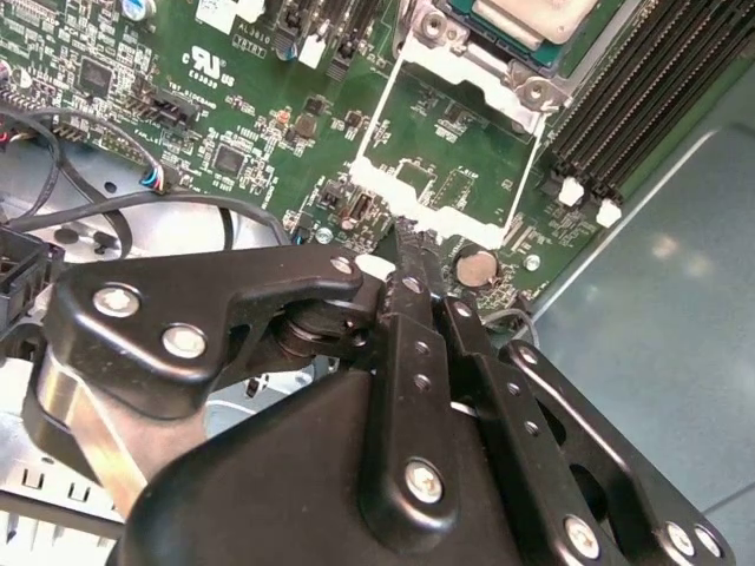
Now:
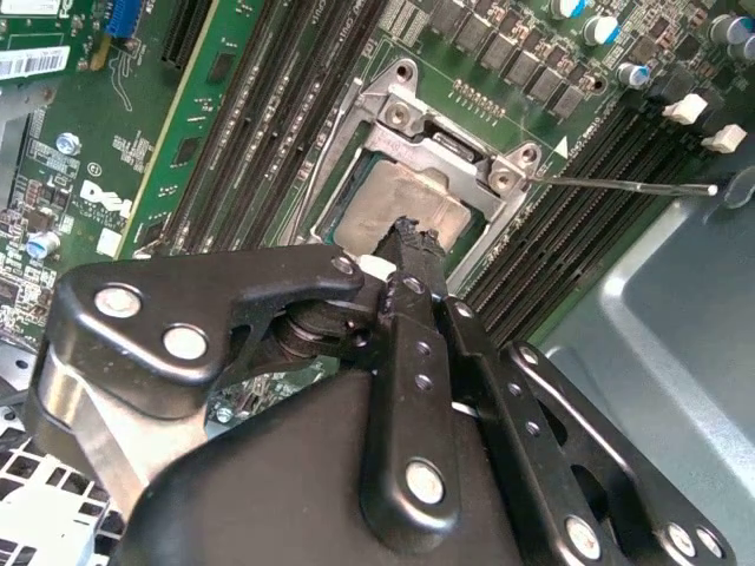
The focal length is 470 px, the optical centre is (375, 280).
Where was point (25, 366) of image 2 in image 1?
[113, 189]
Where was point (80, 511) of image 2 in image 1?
hidden
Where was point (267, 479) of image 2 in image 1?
on the gripper
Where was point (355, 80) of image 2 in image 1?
out of view
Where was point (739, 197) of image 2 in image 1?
out of view
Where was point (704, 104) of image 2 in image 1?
out of view
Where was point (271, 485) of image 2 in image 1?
on the gripper
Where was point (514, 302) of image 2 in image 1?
[665, 76]
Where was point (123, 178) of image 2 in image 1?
out of view
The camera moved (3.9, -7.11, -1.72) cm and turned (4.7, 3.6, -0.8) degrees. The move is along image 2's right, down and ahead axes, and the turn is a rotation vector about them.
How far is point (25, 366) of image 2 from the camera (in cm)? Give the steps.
Same point in image 1: (113, 189)
Lens distortion: small
Without the rotation = (113, 189) rotated by (-4.7, -3.6, 0.8) degrees = (78, 222)
Shift in y = 222 - 366 = -144 px
Pixels from centre = 222 - 280 = -58 px
Depth = (focal length * move down - pixels from centre * move ahead) / shift = (470 * (-7.11) - (-58) * (-1.72)) / (-144) = (-3341.7 - 99.76) / (-144) = -3441.46 / (-144) = 23.9 cm
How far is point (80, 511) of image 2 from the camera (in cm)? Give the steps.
Same point in image 1: hidden, so can't triangulate
Depth ~ 23.3 cm
